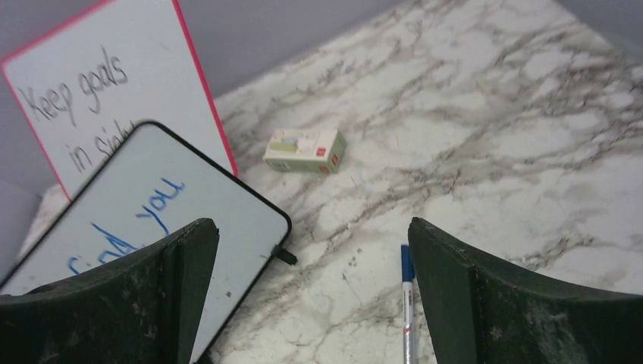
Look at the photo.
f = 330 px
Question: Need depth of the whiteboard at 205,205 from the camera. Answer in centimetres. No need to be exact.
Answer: 37 centimetres

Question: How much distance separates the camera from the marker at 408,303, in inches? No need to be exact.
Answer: 13 inches

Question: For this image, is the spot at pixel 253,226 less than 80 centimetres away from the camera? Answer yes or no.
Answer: yes

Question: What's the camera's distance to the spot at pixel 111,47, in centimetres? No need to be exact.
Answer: 48 centimetres

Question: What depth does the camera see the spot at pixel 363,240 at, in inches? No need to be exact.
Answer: 16 inches

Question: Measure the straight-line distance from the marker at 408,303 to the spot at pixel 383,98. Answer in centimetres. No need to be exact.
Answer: 30 centimetres

